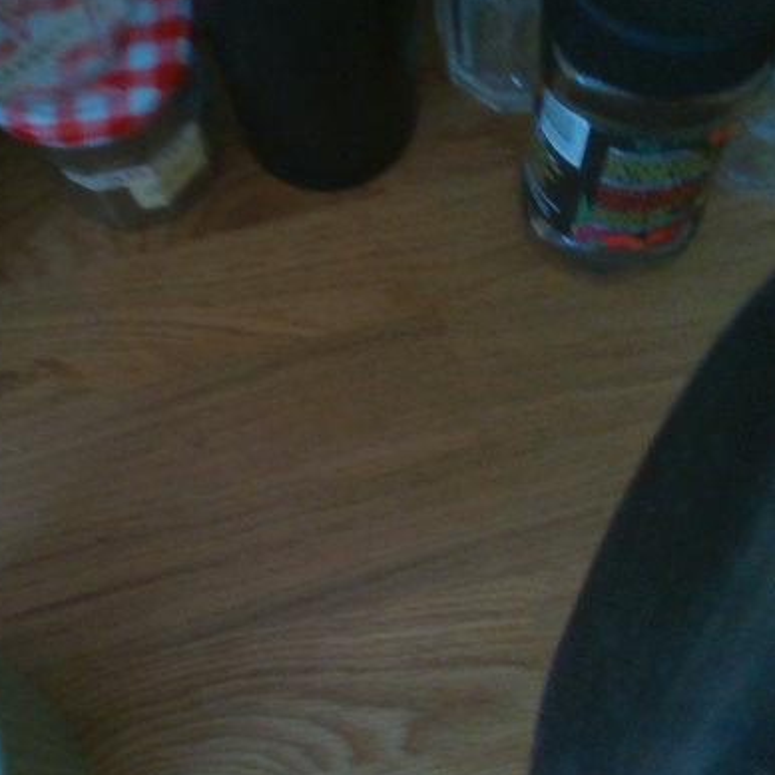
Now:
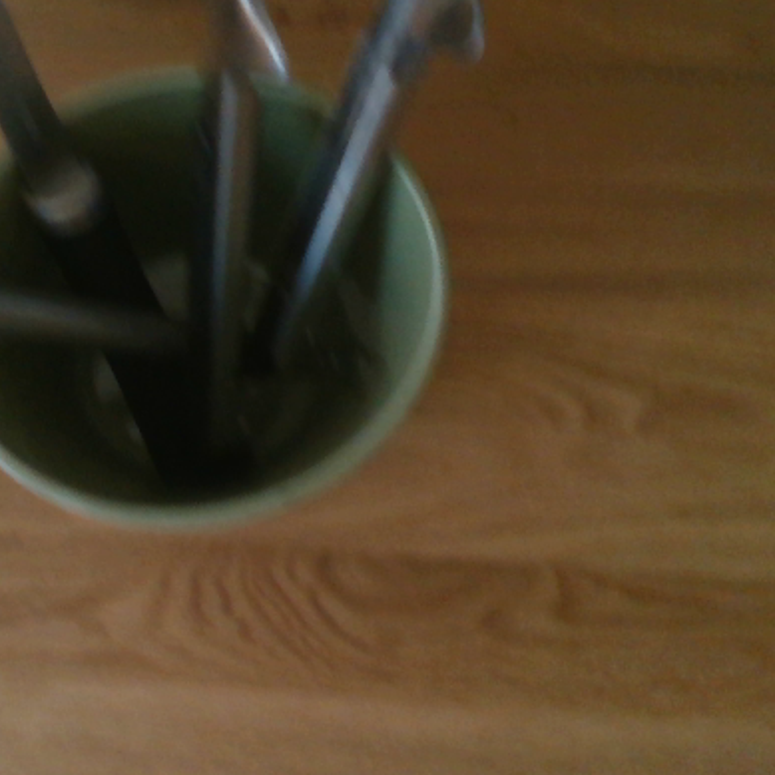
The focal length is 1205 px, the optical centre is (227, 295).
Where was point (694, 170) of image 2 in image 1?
[383, 442]
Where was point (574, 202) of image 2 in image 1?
[273, 506]
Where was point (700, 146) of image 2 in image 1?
[383, 416]
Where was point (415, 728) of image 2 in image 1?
out of view
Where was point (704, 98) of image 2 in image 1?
[377, 367]
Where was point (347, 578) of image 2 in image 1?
out of view
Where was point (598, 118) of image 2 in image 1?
[280, 415]
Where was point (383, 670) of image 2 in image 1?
out of view
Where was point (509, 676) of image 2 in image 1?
out of view
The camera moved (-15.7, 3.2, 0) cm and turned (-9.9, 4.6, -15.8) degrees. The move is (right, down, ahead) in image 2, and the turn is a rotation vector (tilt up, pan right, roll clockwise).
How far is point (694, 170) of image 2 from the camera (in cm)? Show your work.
Match in image 1: (383, 442)
Lens distortion: small
Corrected for the turn = (383, 442) rotated by (9.9, -4.6, 15.8) degrees = (269, 258)
Shift in x = 269 - 694 = -425 px
Pixels from centre = 269 - 227 = 42 px
Depth = (focal length * move right - pixels from centre * move ahead) / shift = (1205 * (-15.7) - 42 * 0) / (-425) = (-18918.5 - 0) / (-425) = -18918.5 / (-425) = 44.5 cm
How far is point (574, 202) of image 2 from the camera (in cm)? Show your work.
Match in image 1: (273, 506)
Lens distortion: small
Corrected for the turn = (273, 506) rotated by (9.9, -4.6, 15.8) degrees = (147, 290)
Shift in x = 147 - 574 = -427 px
Pixels from centre = 147 - 227 = -80 px
Depth = (focal length * move right - pixels from centre * move ahead) / shift = (1205 * (-15.7) - (-80) * 0) / (-427) = (-18918.5 - 0) / (-427) = -18918.5 / (-427) = 44.3 cm
